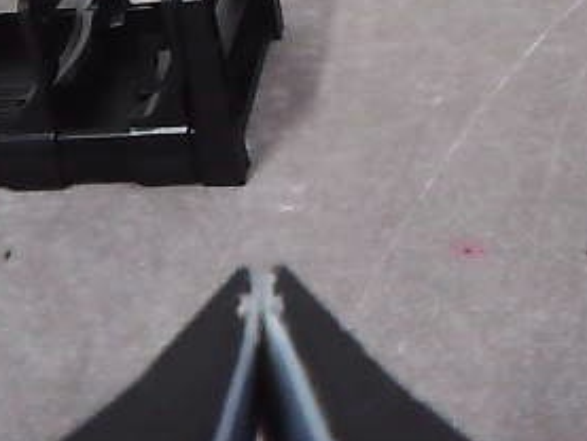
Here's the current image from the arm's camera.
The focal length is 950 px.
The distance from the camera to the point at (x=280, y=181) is 354mm.
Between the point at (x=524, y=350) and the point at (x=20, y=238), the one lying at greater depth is the point at (x=20, y=238).
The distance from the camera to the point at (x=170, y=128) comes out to 350mm.
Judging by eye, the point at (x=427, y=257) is 313mm from the camera.
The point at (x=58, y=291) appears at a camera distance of 325mm.
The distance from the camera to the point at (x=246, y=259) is 325mm.
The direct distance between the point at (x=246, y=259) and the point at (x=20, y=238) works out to 88mm.
